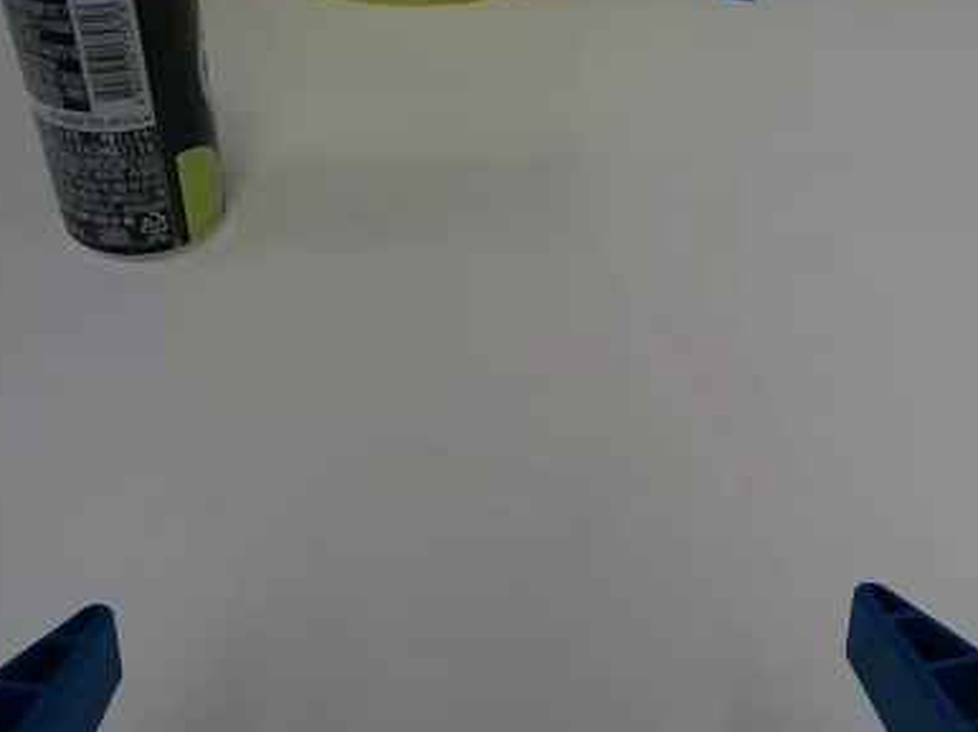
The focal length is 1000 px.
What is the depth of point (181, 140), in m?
0.290
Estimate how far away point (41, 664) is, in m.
0.127
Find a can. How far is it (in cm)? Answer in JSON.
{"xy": [107, 69], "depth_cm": 26.5}
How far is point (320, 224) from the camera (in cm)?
32.9
